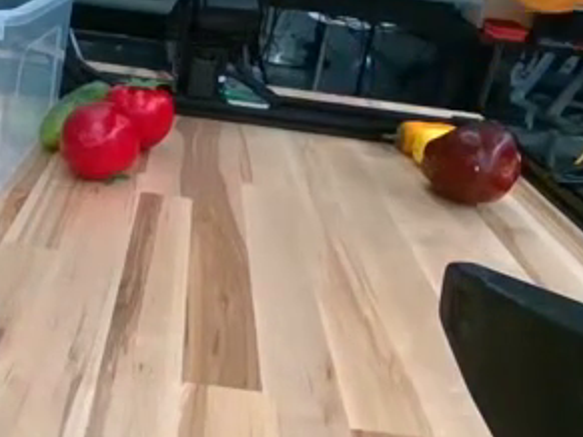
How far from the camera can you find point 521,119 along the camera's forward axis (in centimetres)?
364.8

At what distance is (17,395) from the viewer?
12.10 inches

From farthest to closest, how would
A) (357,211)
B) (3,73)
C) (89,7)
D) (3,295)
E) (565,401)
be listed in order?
1. (89,7)
2. (357,211)
3. (3,73)
4. (3,295)
5. (565,401)

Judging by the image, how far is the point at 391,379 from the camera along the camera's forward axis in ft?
1.290

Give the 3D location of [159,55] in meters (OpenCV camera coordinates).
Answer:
(-0.208, -0.257, 0.990)

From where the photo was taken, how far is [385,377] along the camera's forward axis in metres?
0.394

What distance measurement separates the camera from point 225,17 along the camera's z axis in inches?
26.88

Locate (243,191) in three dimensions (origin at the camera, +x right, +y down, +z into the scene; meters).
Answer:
(-0.045, -0.025, 0.585)

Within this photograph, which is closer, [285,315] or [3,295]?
[3,295]

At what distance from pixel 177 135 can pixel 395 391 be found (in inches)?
15.35

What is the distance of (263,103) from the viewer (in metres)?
0.783

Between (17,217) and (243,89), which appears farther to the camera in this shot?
(243,89)

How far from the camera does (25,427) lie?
0.957ft

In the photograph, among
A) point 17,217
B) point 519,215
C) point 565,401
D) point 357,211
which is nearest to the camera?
point 565,401

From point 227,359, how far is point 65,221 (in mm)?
181

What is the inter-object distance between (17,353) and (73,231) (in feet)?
0.463

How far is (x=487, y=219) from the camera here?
2.103 ft

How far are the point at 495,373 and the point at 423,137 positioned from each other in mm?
657

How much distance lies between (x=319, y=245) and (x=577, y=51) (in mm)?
2219

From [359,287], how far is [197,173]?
20.4 cm

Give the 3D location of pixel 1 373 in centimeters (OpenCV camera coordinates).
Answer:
(-14.9, 8.1, 31.8)

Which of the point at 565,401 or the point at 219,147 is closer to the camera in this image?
the point at 565,401

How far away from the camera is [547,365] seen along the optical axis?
90 millimetres
